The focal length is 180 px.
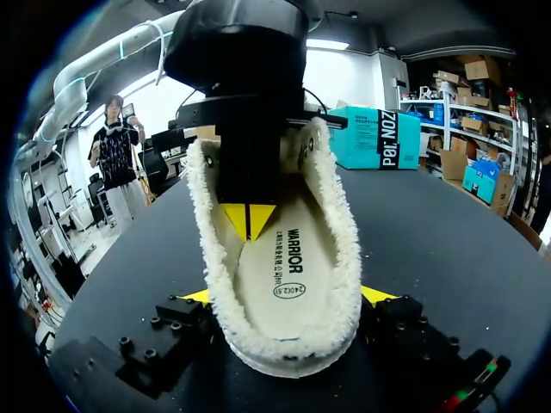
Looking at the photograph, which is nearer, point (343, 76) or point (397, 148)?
point (397, 148)

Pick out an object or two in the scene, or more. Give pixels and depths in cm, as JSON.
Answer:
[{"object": "insole", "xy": [287, 268], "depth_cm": 10.7}]

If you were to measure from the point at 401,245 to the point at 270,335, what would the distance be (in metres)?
0.143

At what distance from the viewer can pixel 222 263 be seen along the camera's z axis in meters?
0.079

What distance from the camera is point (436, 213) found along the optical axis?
0.622ft

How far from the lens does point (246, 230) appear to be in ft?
0.459

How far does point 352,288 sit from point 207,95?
0.140 m

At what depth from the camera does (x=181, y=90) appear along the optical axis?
6.904 ft

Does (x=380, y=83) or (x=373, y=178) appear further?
(x=380, y=83)

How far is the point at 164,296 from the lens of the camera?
113mm

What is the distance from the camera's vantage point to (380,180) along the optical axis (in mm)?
315

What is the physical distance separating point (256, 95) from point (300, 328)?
0.130 m

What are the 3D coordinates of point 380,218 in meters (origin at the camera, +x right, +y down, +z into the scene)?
(0.109, -0.001, 0.192)

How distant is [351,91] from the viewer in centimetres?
252.7

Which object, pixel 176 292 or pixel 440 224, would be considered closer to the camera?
pixel 176 292

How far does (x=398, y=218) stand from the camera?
0.618ft

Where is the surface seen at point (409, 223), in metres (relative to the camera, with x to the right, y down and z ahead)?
(0.142, 0.004, 0.177)

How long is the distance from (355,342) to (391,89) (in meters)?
3.932
